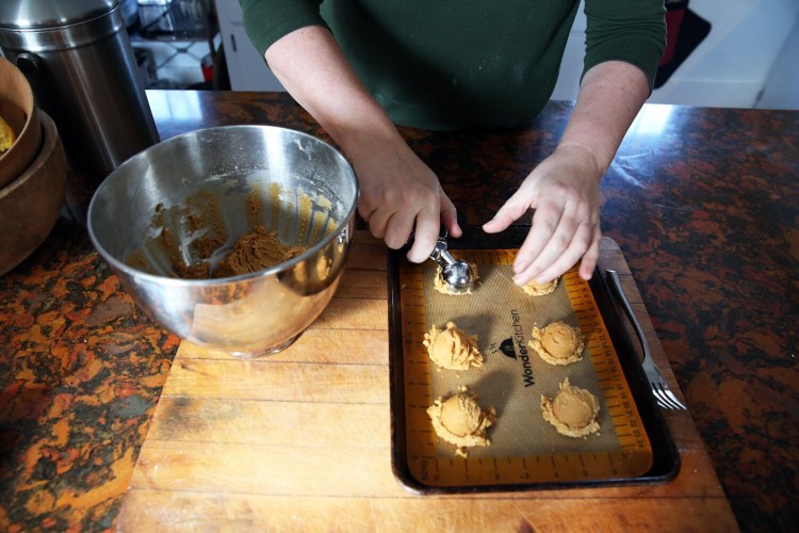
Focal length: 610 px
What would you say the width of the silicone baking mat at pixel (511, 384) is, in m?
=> 0.245 metres.
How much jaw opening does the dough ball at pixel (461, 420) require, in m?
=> 0.058 metres.
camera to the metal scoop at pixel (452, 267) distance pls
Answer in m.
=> 0.634 metres.
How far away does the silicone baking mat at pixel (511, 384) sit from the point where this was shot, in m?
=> 0.568 metres.
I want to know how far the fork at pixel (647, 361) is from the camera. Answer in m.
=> 0.568 metres.
